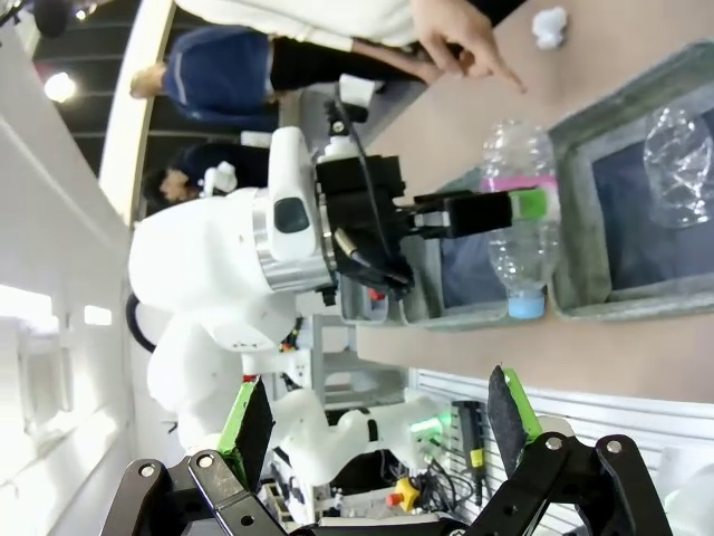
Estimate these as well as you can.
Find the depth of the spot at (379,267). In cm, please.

About 28.4 centimetres from the camera.

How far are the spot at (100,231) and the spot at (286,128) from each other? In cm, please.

Close to 504.4 centimetres.

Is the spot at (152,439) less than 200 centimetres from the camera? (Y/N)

N

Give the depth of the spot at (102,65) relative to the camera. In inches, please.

I'd estimate 206.5 inches.

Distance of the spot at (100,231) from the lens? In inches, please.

The depth is 168.5 inches.

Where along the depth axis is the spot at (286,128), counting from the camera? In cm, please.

Approximately 27.8 centimetres.

